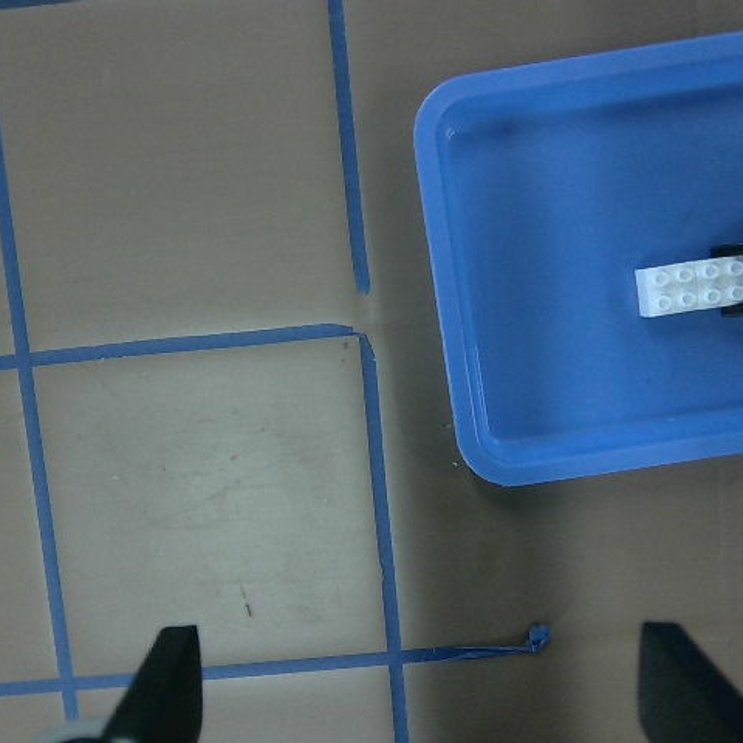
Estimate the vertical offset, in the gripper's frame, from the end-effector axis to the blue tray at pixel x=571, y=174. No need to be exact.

Approximately 16 centimeters up.

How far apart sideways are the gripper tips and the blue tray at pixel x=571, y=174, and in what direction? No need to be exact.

Roughly 13 centimeters right.

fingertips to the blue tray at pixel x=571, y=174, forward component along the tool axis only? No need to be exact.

34 centimeters.

